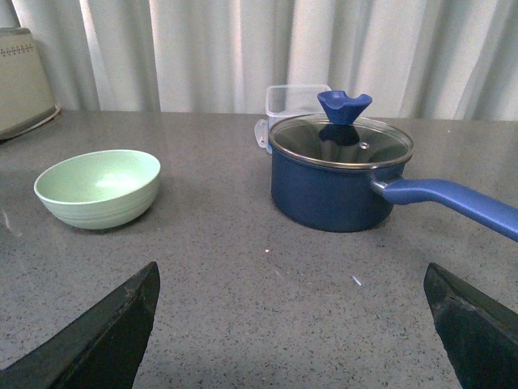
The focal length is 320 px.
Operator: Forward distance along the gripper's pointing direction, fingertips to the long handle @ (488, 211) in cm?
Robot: 13.0
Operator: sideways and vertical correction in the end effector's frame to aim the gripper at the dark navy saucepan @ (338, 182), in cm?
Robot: right 7.4, then down 8.4
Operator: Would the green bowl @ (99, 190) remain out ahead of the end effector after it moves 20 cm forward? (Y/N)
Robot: Y
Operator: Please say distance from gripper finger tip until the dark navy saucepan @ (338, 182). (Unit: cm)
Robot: 24.9
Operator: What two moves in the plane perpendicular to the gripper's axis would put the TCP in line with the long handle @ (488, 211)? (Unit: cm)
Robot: right 16.5, then down 6.0
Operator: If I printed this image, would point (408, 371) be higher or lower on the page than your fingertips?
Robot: lower
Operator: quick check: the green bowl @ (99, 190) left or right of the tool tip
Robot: left
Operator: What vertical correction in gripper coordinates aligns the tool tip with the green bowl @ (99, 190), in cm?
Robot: down 13.4
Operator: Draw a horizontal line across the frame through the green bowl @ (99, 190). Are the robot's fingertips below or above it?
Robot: below
